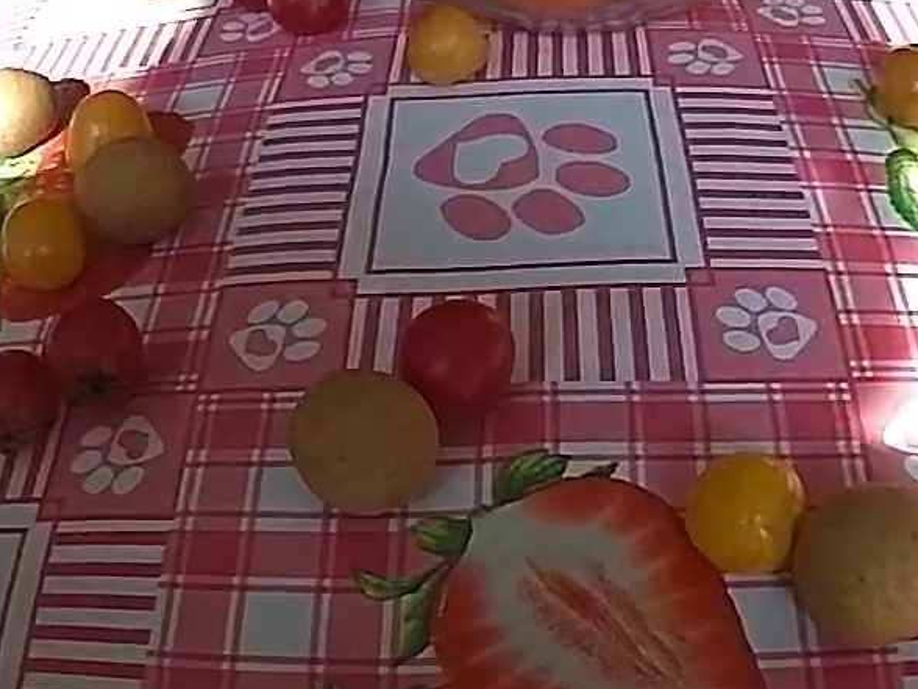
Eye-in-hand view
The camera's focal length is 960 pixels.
1. In this photo, with respect to the tan fruit at x=878, y=556, does the red tomato at x=453, y=353 appear left or right?
left
2. Where the yellow tomato at x=748, y=500 is the reference, is the red tomato at x=453, y=353 right or left of it in the photo?
left
3. Answer up or down. In the frame, which way is the tan fruit at x=878, y=556 from the red tomato at x=453, y=353?
down
4. Does the width of the yellow tomato at x=748, y=500 fall short of 3 cm? Write 1 for yes and 0 for no.
1
5. To get to the red tomato at x=453, y=353, does the yellow tomato at x=748, y=500 need to travel up or down in the frame?
up
